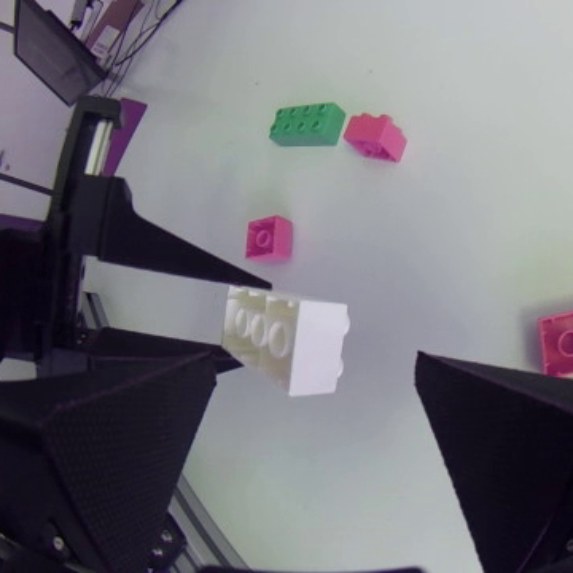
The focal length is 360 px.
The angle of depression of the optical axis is 48 degrees.
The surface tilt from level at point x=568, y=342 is 5 degrees.
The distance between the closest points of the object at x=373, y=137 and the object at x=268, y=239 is 0.075 metres.
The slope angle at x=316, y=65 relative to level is 0 degrees.
